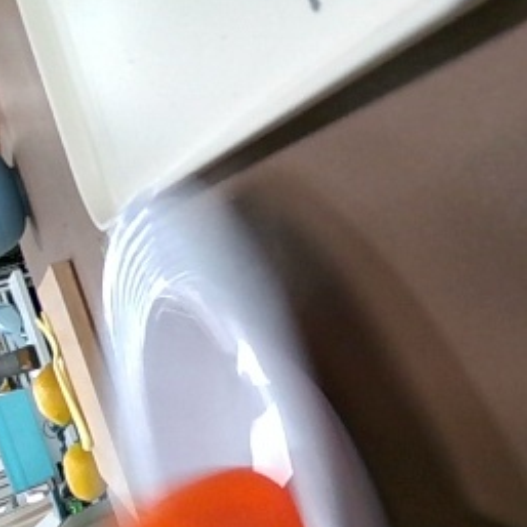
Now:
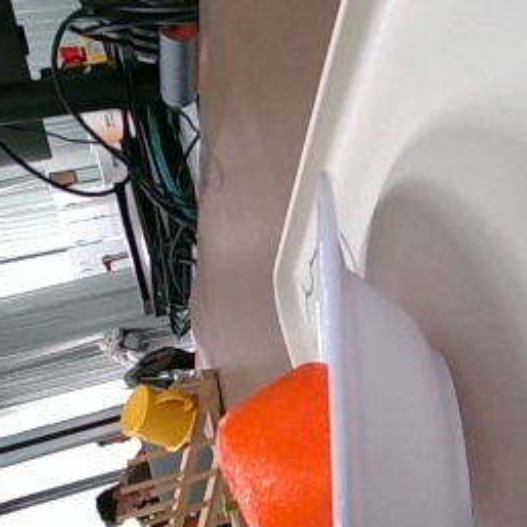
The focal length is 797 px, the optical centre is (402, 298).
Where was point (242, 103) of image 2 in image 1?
out of view
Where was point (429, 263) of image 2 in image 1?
out of view
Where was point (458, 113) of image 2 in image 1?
out of view
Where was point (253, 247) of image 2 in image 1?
out of view
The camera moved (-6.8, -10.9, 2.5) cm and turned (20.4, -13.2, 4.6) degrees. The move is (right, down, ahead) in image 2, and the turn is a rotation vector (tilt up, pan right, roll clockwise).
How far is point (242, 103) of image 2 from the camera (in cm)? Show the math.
In image 1: out of view, so can't triangulate
Estimated depth ≈ 49.8 cm
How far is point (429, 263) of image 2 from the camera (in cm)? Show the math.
In image 1: out of view, so can't triangulate
Estimated depth ≈ 26.0 cm
